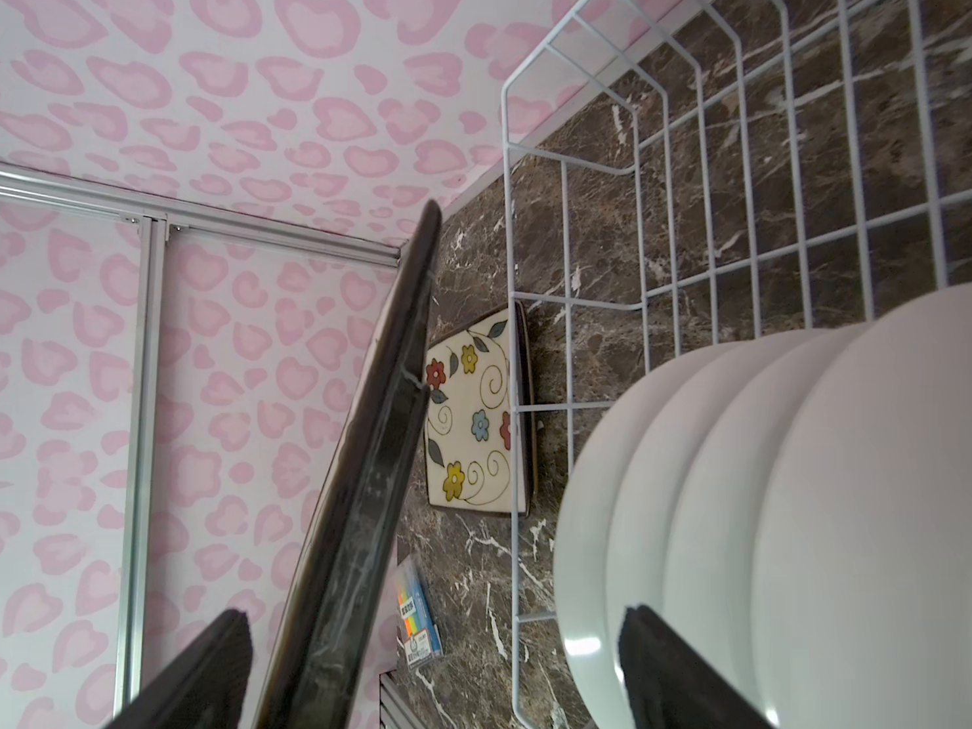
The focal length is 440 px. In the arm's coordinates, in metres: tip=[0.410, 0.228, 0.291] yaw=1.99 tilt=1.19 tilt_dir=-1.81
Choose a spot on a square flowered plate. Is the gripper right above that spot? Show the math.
Square flowered plate: pixel (472, 438)
Where the gripper would land: (426, 632)
Offset right in the image ≈ -0.367 m, after correcting for the viewing angle (in raw pixels, the point is right of the landing spot)
Offset up in the image ≈ 0.045 m
Image right, in the arm's axes = (cos(yaw), sin(yaw)) = (cos(1.99), sin(1.99)) = (-0.407, 0.913)
Image up, in the arm's axes = (-sin(yaw), cos(yaw)) = (-0.913, -0.407)
Move = offset right · image right + offset up · image up = -0.367 · (-0.407, 0.913) + 0.045 · (-0.913, -0.407) = (0.108, -0.353) m
Target = tip + move = (0.410, 0.228) + (0.108, -0.353) = (0.518, -0.125) m
Distance to move = √(0.108² + (-0.353)²) = 0.369 m
Lined up (within 0.02 m)? 0.369 ≥ 0.02, so no
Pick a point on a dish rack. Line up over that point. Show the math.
Dish rack: pixel (949, 192)
Where the gripper would land: (426, 632)
Offset right in the image ≈ 0.028 m
Offset up in the image ≈ 0.152 m
Image right, in the arm's axes = (cos(yaw), sin(yaw)) = (cos(1.99), sin(1.99)) = (-0.407, 0.913)
Image up, in the arm's axes = (-sin(yaw), cos(yaw)) = (-0.913, -0.407)
Move = offset right · image right + offset up · image up = 0.028 · (-0.407, 0.913) + 0.152 · (-0.913, -0.407) = (-0.150, -0.036) m
Target = tip + move = (0.410, 0.228) + (-0.150, -0.036) = (0.260, 0.192) m
Distance to move = √((-0.150)² + (-0.036)²) = 0.154 m
Lined up already (within 0.02 m)? 0.154 ≥ 0.02, so no
